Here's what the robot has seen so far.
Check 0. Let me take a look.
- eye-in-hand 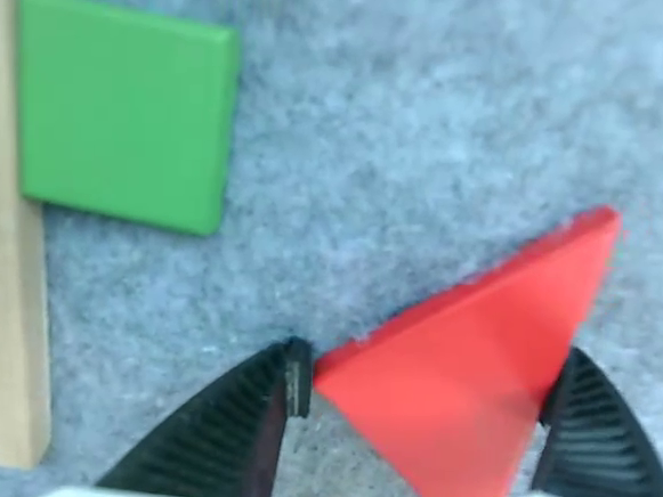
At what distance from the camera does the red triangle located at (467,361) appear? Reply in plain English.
Roughly 10.2 cm from the viewpoint.
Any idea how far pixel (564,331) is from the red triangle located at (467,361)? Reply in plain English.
That's roughly 1.9 cm.
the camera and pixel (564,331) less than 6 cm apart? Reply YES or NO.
NO
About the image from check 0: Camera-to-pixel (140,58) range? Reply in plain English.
The depth is 8.3 cm.
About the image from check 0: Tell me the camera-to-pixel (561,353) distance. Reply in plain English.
About 9.9 cm.
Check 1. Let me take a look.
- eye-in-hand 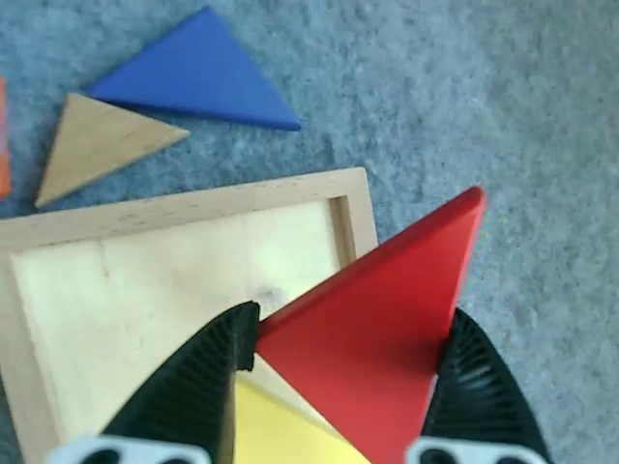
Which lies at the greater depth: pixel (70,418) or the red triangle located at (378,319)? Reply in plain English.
Pixel (70,418) is more distant.
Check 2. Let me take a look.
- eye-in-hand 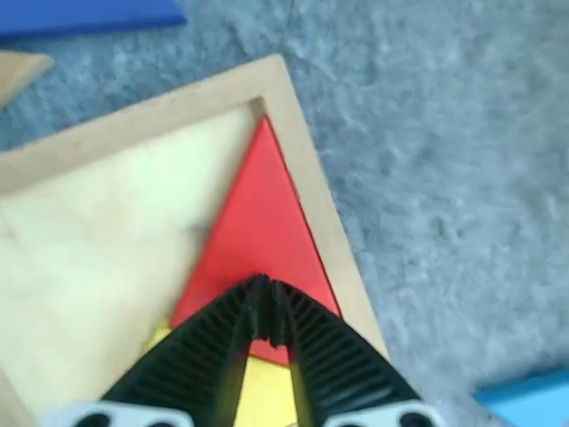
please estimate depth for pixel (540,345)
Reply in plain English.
It's roughly 15.3 cm from the lens.
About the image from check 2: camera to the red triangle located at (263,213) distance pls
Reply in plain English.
Maybe 11.8 cm.
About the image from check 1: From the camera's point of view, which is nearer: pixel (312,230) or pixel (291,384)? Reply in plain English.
That's pixel (291,384).
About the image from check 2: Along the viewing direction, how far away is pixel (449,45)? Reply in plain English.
About 12.6 cm.
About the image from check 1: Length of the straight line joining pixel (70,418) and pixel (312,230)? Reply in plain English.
approx 9.5 cm
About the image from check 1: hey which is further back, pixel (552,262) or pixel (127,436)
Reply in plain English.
Pixel (552,262) is the more distant one.
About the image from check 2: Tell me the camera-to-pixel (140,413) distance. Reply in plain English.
It's 7.2 cm away.
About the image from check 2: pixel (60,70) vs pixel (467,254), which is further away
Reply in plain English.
pixel (467,254)
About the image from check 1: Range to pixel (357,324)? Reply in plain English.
10.3 cm from the camera.
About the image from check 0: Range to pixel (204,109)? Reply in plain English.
Around 8.4 cm.
